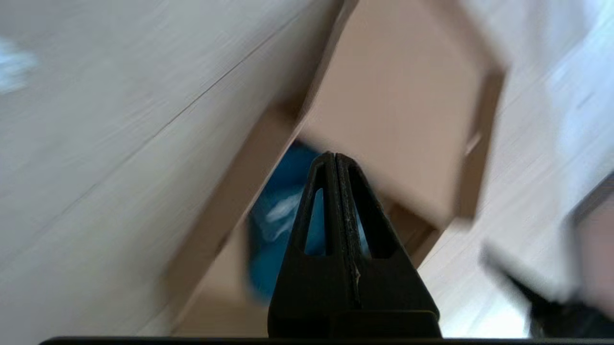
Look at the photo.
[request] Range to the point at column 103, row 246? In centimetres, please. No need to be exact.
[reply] Roughly 45 cm.
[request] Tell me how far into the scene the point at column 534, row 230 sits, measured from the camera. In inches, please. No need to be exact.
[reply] Depth: 32 in.
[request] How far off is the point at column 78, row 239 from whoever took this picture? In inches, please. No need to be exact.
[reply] I'd estimate 17 in.
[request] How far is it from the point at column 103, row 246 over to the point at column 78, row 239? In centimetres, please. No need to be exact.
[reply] That's roughly 3 cm.
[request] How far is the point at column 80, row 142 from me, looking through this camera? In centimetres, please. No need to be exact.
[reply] I'd say 39 cm.
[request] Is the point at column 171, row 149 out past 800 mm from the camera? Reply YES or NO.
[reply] NO
